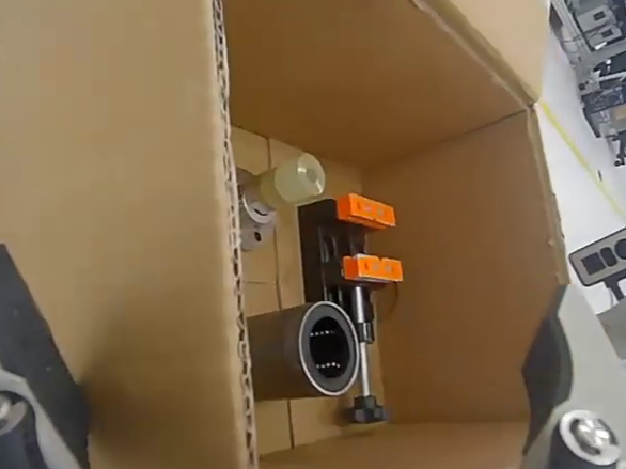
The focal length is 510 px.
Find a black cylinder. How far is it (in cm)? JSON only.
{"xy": [301, 350], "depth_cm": 26.7}
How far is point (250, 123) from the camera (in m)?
0.372
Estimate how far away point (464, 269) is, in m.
0.401
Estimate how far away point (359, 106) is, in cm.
36.2
